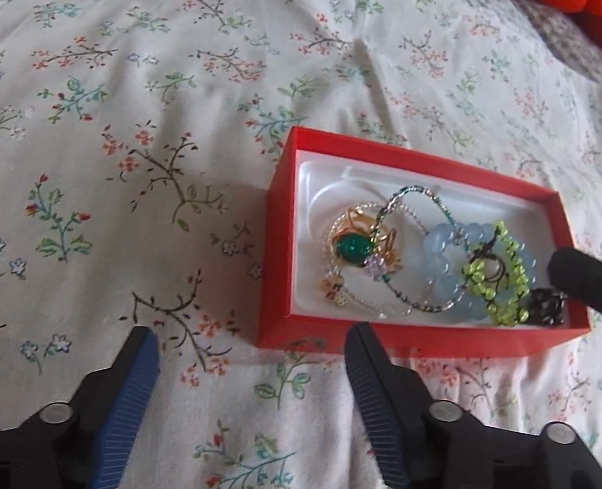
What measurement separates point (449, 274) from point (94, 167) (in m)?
0.192

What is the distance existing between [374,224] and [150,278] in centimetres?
10.8

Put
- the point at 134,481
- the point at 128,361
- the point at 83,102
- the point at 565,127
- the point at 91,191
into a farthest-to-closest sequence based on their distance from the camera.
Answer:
the point at 565,127 → the point at 83,102 → the point at 91,191 → the point at 134,481 → the point at 128,361

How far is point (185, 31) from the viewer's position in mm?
285

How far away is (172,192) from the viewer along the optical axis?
203 millimetres

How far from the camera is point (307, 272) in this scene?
0.172 metres

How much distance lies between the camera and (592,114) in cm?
42.5

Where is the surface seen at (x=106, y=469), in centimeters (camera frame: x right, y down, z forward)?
(-3.5, 4.4, 6.1)

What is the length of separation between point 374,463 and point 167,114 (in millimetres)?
228

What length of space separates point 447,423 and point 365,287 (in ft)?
0.352

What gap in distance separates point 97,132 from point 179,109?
5.3 cm

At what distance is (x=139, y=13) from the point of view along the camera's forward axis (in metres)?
0.280

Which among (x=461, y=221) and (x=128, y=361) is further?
(x=461, y=221)

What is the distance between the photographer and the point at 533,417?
0.687 ft

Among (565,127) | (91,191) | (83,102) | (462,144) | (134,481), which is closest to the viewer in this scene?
(134,481)

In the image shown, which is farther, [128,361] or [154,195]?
[154,195]

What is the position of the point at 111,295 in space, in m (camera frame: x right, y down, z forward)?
(-0.087, 0.025, 0.169)

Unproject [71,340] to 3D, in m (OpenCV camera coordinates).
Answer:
(-0.100, 0.044, 0.154)

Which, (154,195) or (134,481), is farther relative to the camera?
(154,195)

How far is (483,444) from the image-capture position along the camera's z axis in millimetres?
68

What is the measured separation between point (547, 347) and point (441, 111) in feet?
0.690

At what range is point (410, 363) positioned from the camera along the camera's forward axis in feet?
0.678

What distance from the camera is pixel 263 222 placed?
0.714 ft
